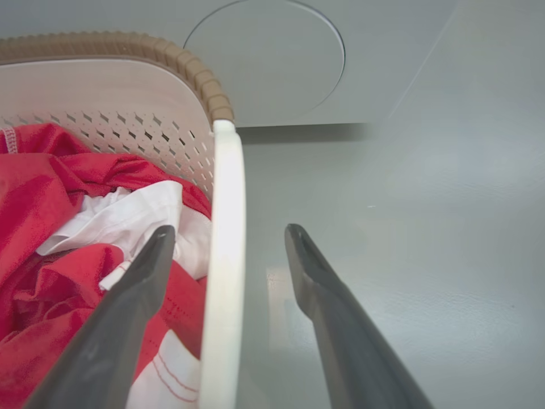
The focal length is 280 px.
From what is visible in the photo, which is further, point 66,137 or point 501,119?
point 501,119

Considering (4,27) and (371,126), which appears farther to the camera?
(371,126)

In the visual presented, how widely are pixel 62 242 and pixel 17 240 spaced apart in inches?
0.89

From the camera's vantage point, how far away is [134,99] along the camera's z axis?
0.175 m

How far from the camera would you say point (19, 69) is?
0.521 feet

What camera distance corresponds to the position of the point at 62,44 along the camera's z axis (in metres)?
0.155

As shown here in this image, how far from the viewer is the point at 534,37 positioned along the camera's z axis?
0.307m

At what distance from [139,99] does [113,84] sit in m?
0.017

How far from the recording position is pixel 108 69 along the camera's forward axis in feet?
0.529

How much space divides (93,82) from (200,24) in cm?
7.4

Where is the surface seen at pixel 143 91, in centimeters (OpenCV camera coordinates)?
(-8.0, -7.0, 17.0)

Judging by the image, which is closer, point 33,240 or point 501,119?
point 33,240

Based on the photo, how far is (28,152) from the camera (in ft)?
0.546

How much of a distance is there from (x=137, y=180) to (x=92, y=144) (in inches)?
1.74

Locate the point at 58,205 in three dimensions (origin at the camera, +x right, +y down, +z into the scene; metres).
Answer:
(-0.128, 0.000, 0.154)

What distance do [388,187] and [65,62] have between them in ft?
0.804

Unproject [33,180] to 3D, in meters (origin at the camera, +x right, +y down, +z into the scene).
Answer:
(-0.140, -0.015, 0.149)

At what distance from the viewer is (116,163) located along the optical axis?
19.3 centimetres

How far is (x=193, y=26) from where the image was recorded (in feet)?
0.547

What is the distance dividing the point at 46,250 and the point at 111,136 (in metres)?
0.090

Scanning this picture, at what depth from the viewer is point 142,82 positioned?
0.547 ft
